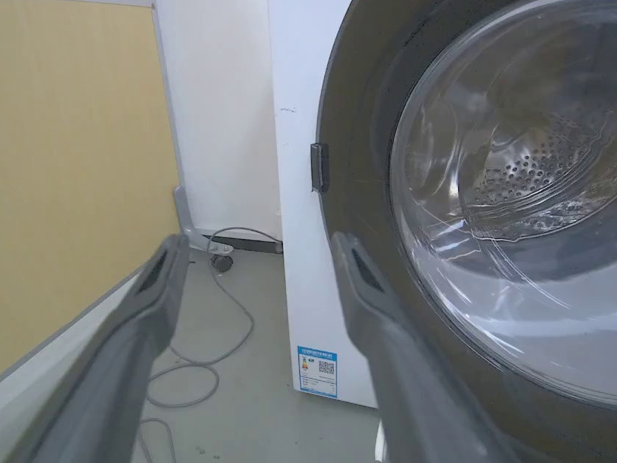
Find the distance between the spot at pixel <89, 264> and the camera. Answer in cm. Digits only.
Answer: 85.5
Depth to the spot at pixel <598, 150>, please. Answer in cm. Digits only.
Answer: 43.0
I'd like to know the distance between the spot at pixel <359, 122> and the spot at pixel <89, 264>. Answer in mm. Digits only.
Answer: 776
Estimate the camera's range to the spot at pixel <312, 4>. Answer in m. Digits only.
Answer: 0.402
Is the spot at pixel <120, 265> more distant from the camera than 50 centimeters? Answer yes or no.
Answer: Yes.
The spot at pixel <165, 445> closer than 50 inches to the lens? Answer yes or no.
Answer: Yes.
